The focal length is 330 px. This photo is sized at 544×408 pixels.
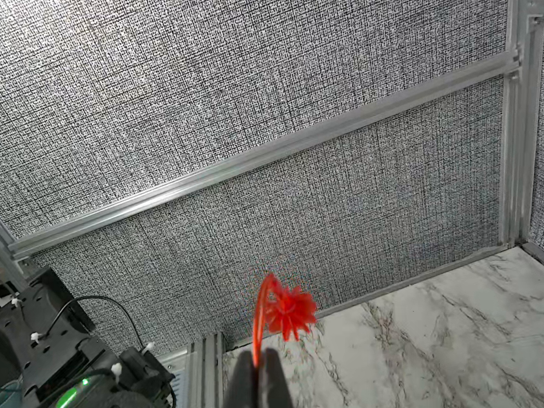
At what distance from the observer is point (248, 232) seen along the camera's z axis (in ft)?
2.35

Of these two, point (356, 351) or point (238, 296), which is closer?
point (356, 351)

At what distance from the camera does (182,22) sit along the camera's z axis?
51.1 cm

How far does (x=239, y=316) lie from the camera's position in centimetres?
82.3

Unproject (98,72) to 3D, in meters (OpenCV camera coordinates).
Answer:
(-0.291, -0.204, 0.519)

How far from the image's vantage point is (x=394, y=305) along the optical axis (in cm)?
74.6

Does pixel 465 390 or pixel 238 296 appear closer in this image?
pixel 465 390

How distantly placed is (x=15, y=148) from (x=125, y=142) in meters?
0.19

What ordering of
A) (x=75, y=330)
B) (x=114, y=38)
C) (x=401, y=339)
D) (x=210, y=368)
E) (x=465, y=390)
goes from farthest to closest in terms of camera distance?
(x=210, y=368) → (x=401, y=339) → (x=465, y=390) → (x=114, y=38) → (x=75, y=330)

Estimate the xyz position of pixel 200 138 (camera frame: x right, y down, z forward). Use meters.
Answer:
(-0.137, -0.116, 0.603)

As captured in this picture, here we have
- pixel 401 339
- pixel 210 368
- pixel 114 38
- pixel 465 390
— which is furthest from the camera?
pixel 210 368

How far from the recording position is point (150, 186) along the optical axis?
62.6 centimetres

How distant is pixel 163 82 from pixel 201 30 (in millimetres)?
104

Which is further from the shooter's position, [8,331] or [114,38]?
[114,38]

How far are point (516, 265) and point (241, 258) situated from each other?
0.60 metres

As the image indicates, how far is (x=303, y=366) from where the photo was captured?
692 millimetres

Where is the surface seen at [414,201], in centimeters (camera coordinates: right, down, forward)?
(31.9, -0.8, 75.1)

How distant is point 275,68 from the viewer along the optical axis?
57.2 cm

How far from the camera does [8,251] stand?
610 mm

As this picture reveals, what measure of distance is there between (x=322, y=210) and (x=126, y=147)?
1.372ft

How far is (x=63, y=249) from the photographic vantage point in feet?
2.17

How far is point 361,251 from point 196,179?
427 mm

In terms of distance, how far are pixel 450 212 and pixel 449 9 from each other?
16.16 inches
